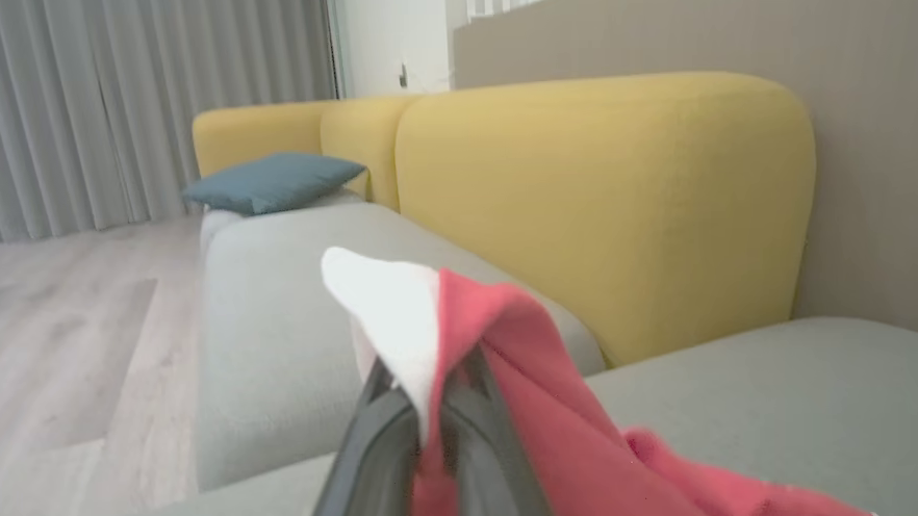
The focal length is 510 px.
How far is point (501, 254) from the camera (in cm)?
107.2
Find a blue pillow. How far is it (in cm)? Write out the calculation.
Pixel: (274, 179)
Opposite edges: (186, 198), (365, 168)
Size in the image = sqrt((365 - 186)^2 + (198 - 168)^2) = 181 px
Real size: about 63.3 cm
Depth = focal length * real size / size in the image = 510 * 63.3 / 181 = 178.4 cm
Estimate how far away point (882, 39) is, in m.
0.64
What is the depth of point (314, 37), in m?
3.47
